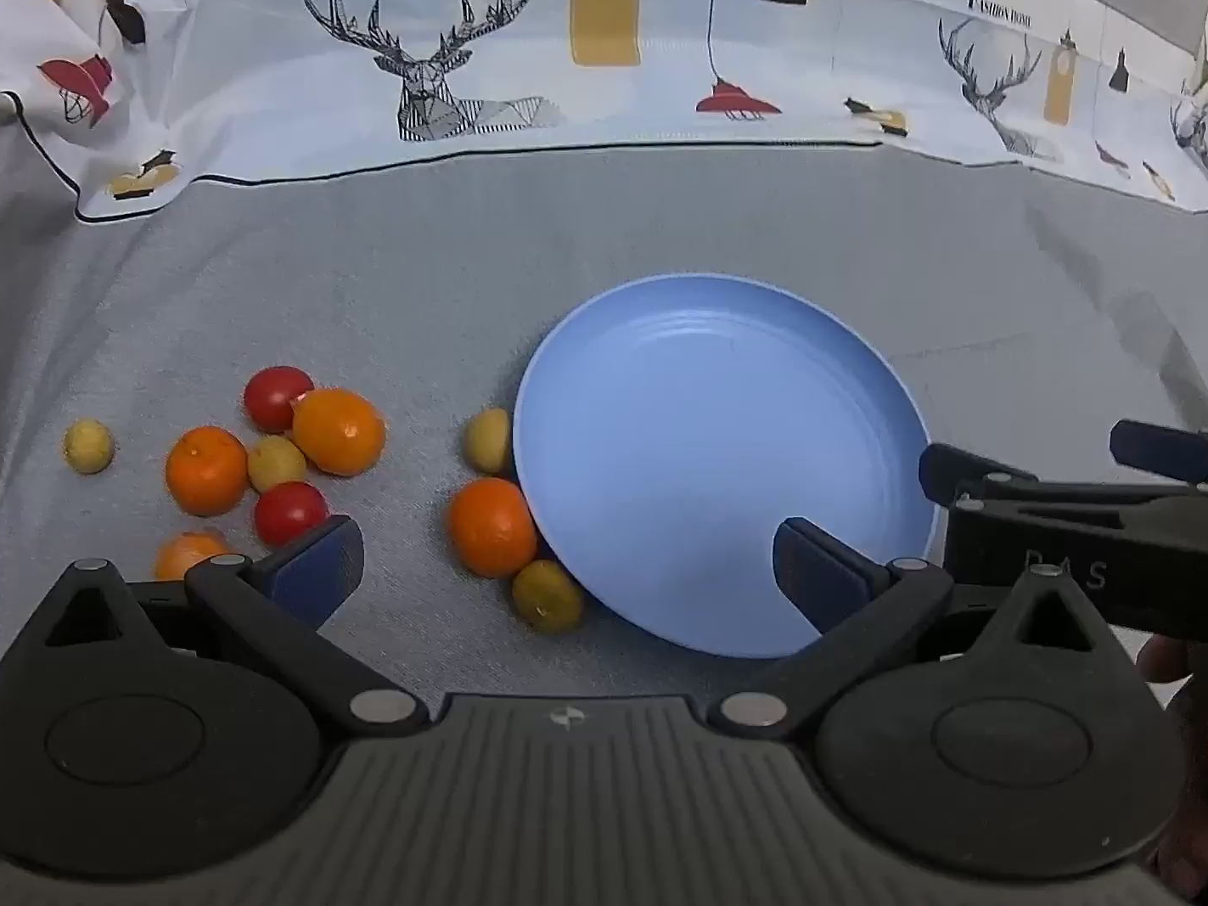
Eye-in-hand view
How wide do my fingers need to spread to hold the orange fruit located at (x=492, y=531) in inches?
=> About 1.2 in.
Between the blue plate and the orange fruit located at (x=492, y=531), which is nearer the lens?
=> The orange fruit.
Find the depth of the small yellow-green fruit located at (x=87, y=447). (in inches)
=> About 9.1 in.
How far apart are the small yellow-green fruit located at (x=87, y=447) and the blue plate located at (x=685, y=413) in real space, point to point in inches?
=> About 11.4 in.
